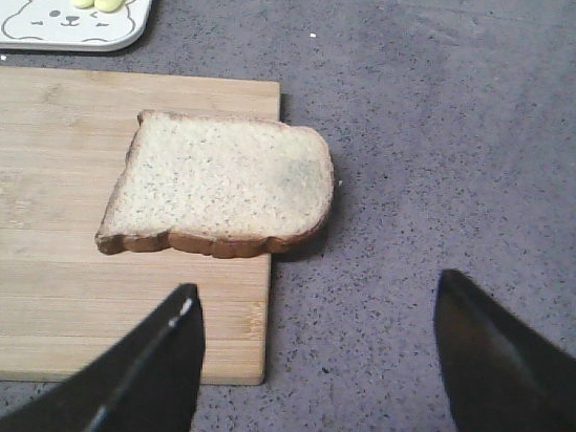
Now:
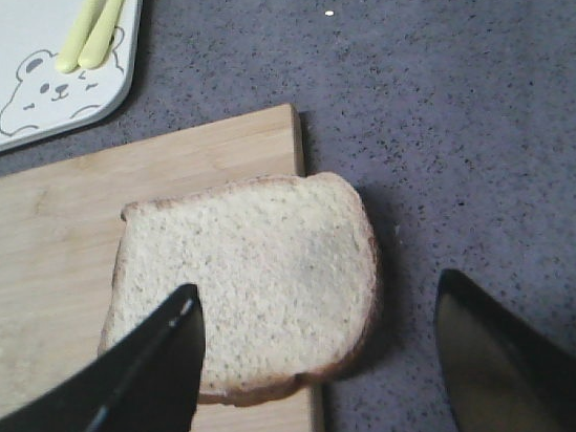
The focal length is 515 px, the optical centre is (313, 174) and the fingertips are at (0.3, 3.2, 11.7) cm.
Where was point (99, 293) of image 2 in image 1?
[103, 168]
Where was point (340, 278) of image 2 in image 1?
[307, 190]
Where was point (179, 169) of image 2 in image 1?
[182, 101]
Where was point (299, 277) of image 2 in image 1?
[279, 183]
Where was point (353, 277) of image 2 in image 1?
[316, 191]
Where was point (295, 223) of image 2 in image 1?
[279, 152]
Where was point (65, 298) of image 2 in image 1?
[70, 165]
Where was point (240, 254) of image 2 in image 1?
[236, 161]
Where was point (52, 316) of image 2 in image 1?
[56, 175]
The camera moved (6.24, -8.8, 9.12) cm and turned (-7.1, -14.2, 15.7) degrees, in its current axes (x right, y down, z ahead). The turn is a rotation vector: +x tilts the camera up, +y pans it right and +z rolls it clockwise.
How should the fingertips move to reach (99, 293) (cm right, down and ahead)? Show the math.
Match in image 1: (103, 168)
Lens distortion: small
With the camera's turn undone = (103, 168) rotated by (7.1, 14.2, -15.7) degrees = (236, 144)
Disparity in y = 144 - 293 = -149 px
Pixels from centre = 144 - 174 = -30 px
Depth = (focal length · move down - pixels from centre · move ahead) / disparity = (515 · (-8.8) - (-30) · 9.12) / (-149) = (-4532 - (-273.6)) / (-149) = -4258.4 / (-149) = 28.6 cm
Right of the camera = (x - centre x) · depth / focal length = (99 - 313) · 28.6 / 515 = -11.9 cm
Down from the camera = (y - centre y) · depth / focal length = (293 - 174) · 28.6 / 515 = 6.6 cm
From the fingertips = (right, down, depth) - fingertips = (-11.9, 6.6, 28.6) - (0.3, 3.2, 11.7) = (-12.2, 3.4, 16.9) cm
Would closing now pinch that exact spot? no
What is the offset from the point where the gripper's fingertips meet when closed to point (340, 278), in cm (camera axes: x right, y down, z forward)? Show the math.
Match in image 1: (307, 190)
Lens distortion: small
With the camera's turn undone = (307, 190) rotated by (7.1, 14.2, -15.7) degrees = (432, 109)
Disparity in y = 109 - 278 = -169 px
Pixels from centre = 109 - 174 = -65 px
Depth = (focal length · move down - pixels from centre · move ahead) / disparity = (515 · (-8.8) - (-65) · 9.12) / (-169) = (-4532 - (-592.8)) / (-169) = -3939.2 / (-169) = 23.3 cm
Right of the camera = (x - centre x) · depth / focal length = (340 - 313) · 23.3 / 515 = 1.2 cm
Down from the camera = (y - centre y) · depth / focal length = (278 - 174) · 23.3 / 515 = 4.7 cm
From the fingertips = (right, down, depth) - fingertips = (1.2, 4.7, 23.3) - (0.3, 3.2, 11.7) = (0.9, 1.5, 11.6) cm
Would closing now pinch that exact spot? no
